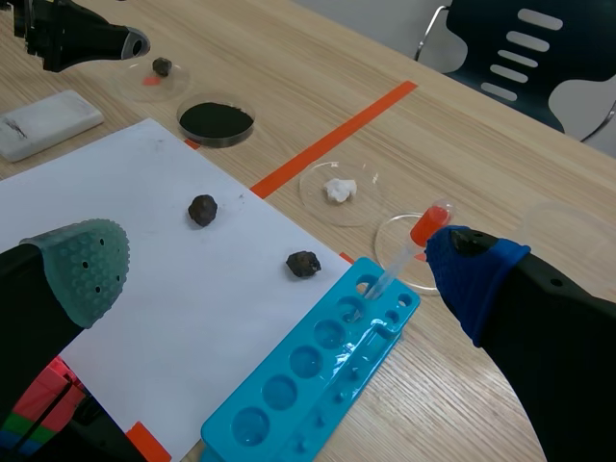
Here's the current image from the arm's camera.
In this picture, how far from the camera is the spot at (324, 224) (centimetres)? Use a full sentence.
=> Relative to the camera, the spot at (324, 224) sits at a depth of 37.0 cm.
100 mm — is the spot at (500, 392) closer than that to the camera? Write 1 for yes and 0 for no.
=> 0
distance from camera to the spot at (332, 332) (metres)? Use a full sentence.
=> From the viewpoint of this photo, the spot at (332, 332) is 0.232 m away.
